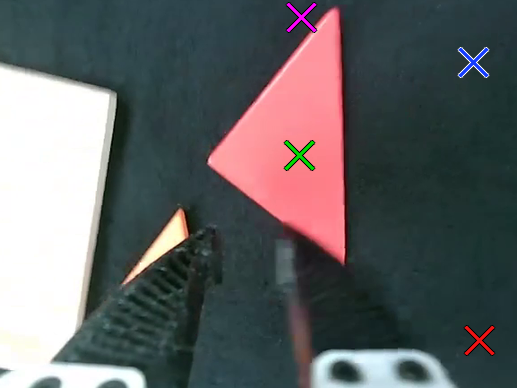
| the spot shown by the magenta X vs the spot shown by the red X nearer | the spot shown by the magenta X |
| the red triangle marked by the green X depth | 6.1 in |
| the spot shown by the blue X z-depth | 5.8 in |
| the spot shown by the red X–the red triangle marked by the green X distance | 4.6 in |
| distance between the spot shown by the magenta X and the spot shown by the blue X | 2.5 in |
